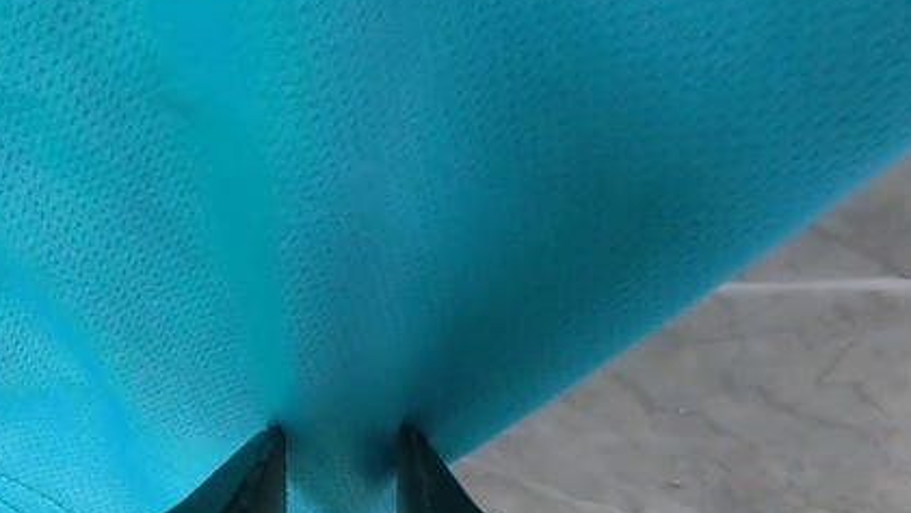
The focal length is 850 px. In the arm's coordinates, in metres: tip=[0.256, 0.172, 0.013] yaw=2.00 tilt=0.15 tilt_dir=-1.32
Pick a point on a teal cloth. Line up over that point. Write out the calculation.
Teal cloth: at (94, 154)
Spot straight below the gripper: (337, 452)
Offset right in the picture ≈ -0.029 m
Offset up in the picture ≈ 0.059 m
Picture right, in the arm's axes = (cos(yaw), sin(yaw)) = (cos(2.00), sin(2.00)) = (-0.416, 0.909)
Picture up, in the arm's axes = (-sin(yaw), cos(yaw)) = (-0.909, -0.416)
Move = offset right · picture right + offset up · picture up = -0.029 · (-0.416, 0.909) + 0.059 · (-0.909, -0.416) = (-0.042, -0.051) m
Goal = tip + move = (0.256, 0.172) + (-0.042, -0.051) = (0.214, 0.121) m
Length of the move = √((-0.042)² + (-0.051)²) = 0.066 m
Already lined up (within 0.02 m)? 0.066 ≥ 0.02, so no
